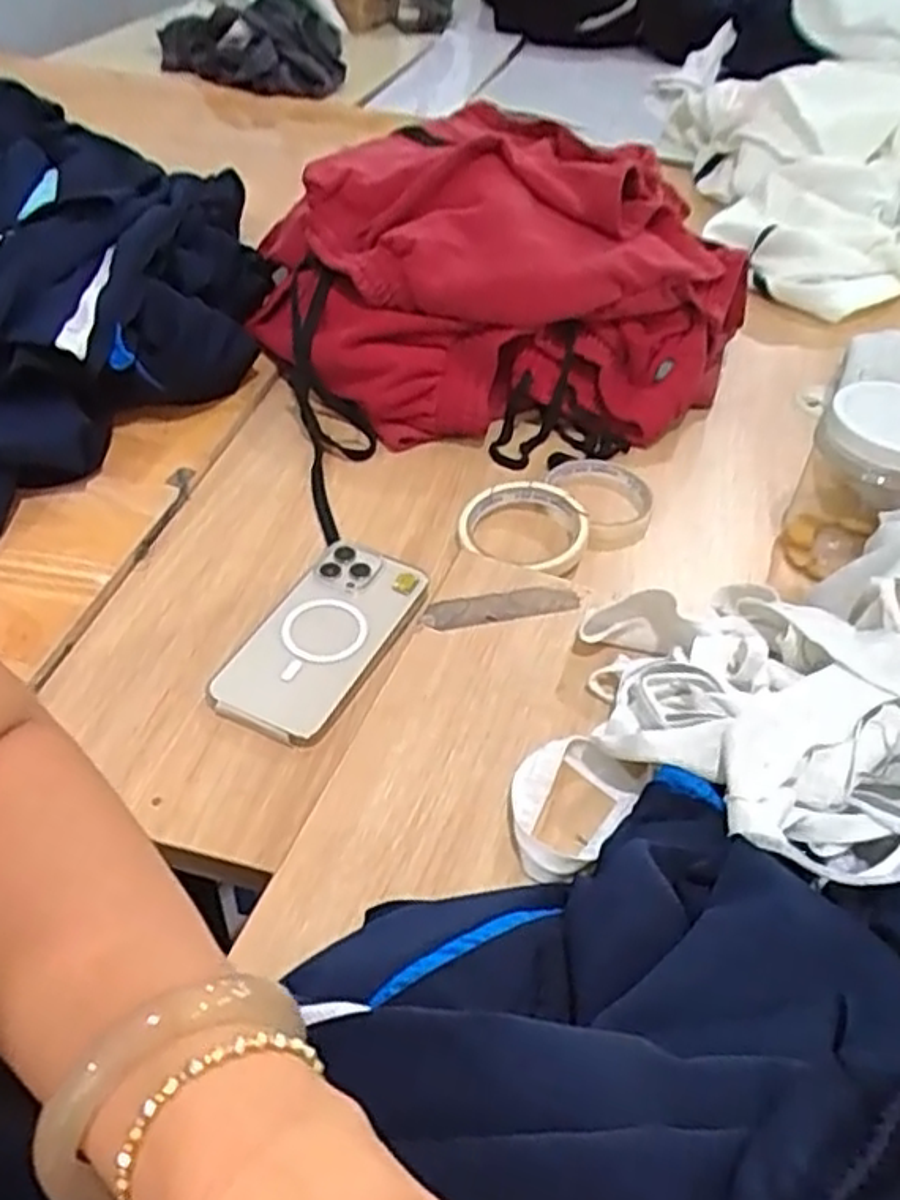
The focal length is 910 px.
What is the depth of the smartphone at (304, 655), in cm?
58.6
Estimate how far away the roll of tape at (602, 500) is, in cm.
72.2
